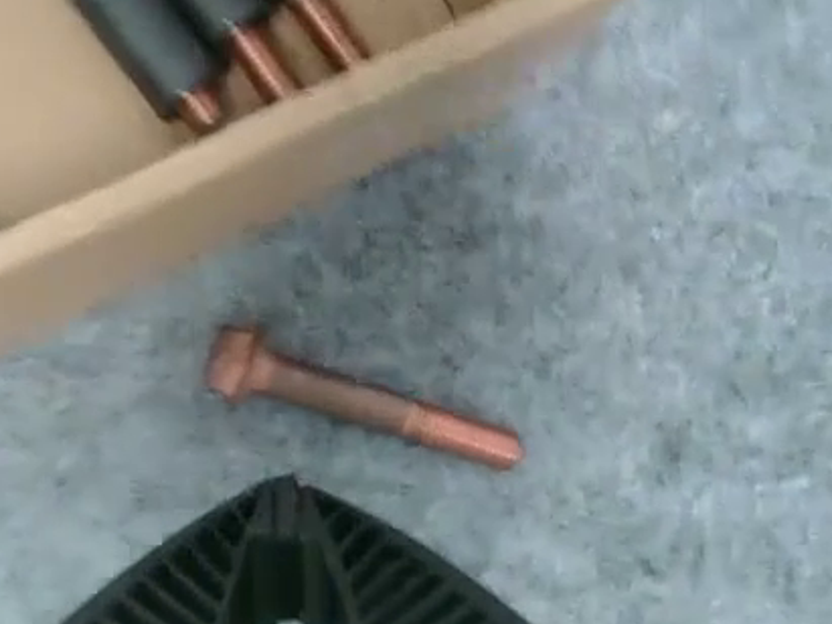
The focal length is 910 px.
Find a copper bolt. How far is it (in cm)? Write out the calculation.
Position in the image: (245, 369)
Opposite edges: (212, 357), (512, 432)
Span in pixels = √((512 - 212)² + (432 - 357)²) = 309 px
Physical span ≈ 7.3 cm
Distance = focal length × physical span / span in pixels = 910 × 7.3 / 309 = 21.5 cm
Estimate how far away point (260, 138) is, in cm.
14.8
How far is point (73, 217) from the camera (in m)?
0.141
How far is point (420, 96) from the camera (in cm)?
16.7
